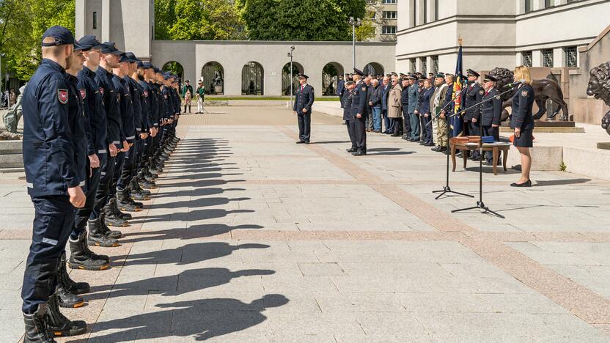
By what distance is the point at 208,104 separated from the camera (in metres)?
58.0

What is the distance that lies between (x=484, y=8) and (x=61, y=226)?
36.9 meters

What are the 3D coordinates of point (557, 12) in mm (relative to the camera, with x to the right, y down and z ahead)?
(11502, -7262, 34844)

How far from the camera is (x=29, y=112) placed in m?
5.01

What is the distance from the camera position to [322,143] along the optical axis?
22.7 metres

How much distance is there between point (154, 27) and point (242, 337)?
7447 centimetres

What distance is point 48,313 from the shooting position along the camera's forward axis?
199 inches

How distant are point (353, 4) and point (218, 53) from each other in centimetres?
1428

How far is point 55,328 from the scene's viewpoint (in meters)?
5.05

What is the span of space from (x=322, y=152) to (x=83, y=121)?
46.4 ft

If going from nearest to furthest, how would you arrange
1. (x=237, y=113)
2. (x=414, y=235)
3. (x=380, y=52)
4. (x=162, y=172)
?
(x=414, y=235)
(x=162, y=172)
(x=237, y=113)
(x=380, y=52)

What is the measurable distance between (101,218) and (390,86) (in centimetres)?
1921

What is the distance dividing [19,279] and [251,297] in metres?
2.05

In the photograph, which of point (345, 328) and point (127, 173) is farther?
point (127, 173)

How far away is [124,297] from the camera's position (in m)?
5.98

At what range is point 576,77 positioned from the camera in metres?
28.5

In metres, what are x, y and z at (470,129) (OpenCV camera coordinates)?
(3.91, -1.00, 18.09)

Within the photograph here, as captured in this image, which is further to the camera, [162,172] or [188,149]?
[188,149]

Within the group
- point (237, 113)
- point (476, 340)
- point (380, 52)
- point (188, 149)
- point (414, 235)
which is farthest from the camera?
point (380, 52)

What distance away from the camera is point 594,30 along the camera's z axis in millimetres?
32031

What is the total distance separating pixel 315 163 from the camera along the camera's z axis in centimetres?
1656

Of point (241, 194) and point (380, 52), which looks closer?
point (241, 194)

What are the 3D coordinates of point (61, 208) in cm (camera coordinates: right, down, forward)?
(-159, 24, 499)
